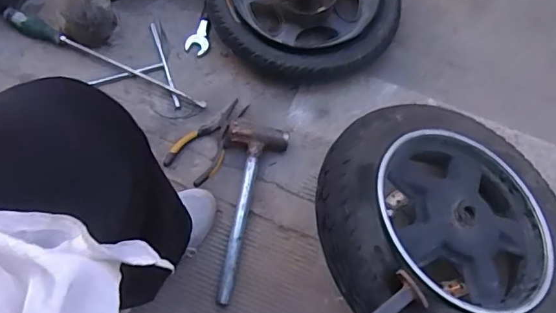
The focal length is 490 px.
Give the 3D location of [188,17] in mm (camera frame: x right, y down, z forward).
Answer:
(-172, -268, 953)

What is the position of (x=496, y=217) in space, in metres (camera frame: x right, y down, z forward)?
(0.325, 0.091, 0.727)

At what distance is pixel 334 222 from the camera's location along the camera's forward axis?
0.606m

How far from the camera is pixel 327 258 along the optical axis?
606mm

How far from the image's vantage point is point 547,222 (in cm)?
70.4

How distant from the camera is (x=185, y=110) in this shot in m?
0.874

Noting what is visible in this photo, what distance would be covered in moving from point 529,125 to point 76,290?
839 millimetres

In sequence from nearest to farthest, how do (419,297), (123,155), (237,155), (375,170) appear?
(123,155) < (419,297) < (375,170) < (237,155)

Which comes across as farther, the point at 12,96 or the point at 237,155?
the point at 237,155

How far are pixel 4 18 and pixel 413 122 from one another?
760mm

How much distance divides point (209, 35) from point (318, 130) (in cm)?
26.9

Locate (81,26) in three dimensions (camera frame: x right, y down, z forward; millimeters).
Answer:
(-351, -234, 891)

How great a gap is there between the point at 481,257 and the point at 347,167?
0.216 meters

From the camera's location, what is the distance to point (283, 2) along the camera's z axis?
36.08 inches

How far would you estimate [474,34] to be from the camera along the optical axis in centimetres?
96.0

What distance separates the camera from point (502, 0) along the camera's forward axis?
992 mm

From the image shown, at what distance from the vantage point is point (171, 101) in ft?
2.886

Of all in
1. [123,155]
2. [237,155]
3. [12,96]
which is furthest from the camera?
[237,155]

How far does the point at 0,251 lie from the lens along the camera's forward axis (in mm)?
311

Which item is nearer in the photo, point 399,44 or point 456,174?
point 456,174

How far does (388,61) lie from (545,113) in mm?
309

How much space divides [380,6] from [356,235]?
0.486m
